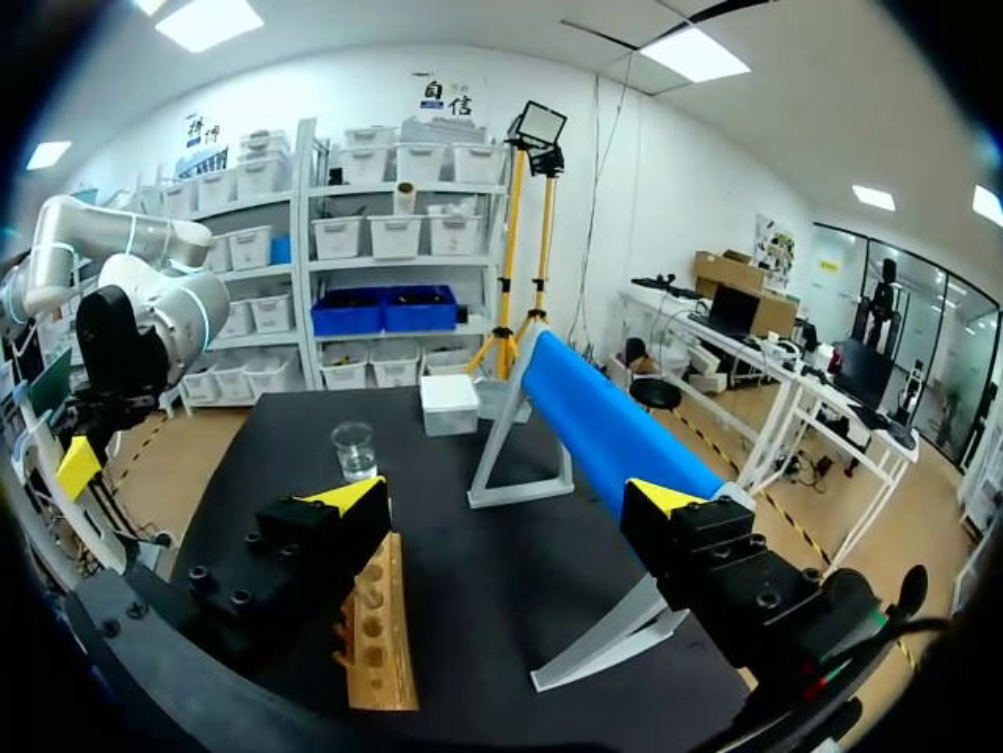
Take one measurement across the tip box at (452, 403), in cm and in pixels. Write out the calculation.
Physical span ≈ 11.0 cm
Edges: (421, 407), (480, 401)
Span in the image = √((480 - 421)² + (407 - 401)²) = 59 px
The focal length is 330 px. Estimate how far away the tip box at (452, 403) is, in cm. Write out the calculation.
Distance = focal length × physical span / span in the image = 330 × 11.0 / 59 = 61.5 cm
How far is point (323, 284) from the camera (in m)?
2.01
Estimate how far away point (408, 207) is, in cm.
147.8
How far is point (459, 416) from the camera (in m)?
0.61
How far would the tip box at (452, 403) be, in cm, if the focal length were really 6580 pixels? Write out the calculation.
Distance = focal length × physical span / span in the image = 6580 × 11.0 / 59 = 1226.8 cm
